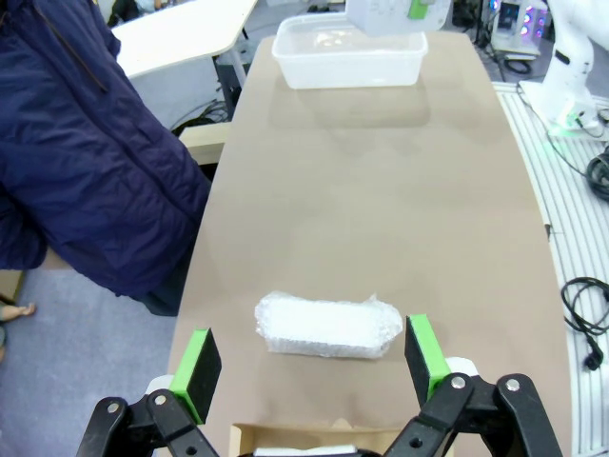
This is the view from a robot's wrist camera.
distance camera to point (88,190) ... 472 mm
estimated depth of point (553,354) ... 389 mm
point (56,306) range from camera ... 1666 mm
